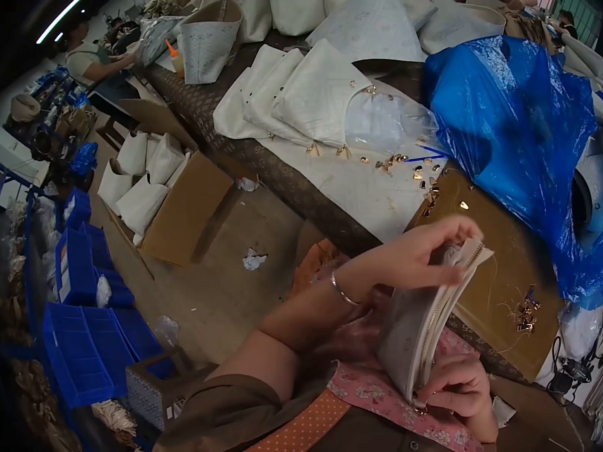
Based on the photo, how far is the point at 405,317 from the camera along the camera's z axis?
0.872 feet

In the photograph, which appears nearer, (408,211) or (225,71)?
(408,211)

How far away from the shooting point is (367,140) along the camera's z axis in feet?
1.394

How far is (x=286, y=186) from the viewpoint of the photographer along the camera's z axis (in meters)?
0.476

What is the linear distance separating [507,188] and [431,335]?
1.025 ft

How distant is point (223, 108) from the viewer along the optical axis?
467 millimetres

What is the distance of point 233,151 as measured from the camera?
0.567 meters

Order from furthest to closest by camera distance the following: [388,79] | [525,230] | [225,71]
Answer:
[225,71], [388,79], [525,230]

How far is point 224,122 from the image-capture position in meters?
0.473

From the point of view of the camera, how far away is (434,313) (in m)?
0.222

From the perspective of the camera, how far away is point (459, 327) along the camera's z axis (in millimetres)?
323

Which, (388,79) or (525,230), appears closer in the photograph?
(525,230)

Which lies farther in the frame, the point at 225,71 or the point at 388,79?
the point at 225,71

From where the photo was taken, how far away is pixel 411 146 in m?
0.418

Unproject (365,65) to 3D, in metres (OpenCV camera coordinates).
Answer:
(0.167, -0.451, 0.516)

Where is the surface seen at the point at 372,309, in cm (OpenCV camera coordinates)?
(14.6, 17.5, 44.4)

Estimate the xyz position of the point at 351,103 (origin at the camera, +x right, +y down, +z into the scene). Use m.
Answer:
(0.102, -0.261, 0.436)

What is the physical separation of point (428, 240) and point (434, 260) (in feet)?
0.081

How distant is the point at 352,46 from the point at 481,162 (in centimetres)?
36.8

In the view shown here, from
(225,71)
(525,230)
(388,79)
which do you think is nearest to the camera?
(525,230)

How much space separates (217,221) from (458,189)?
4.081 feet

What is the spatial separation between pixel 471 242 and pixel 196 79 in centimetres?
80.0

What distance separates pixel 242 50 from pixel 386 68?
1.720 feet
